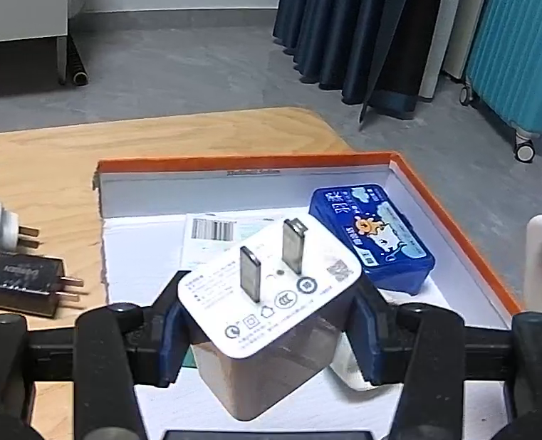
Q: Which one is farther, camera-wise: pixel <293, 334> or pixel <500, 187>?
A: pixel <500, 187>
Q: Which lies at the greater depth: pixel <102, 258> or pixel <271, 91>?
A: pixel <271, 91>
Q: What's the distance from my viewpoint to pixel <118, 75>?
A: 137 cm
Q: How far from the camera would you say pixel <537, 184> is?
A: 127 cm
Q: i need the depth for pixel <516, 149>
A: 137 cm
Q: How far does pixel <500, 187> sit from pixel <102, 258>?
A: 111 cm
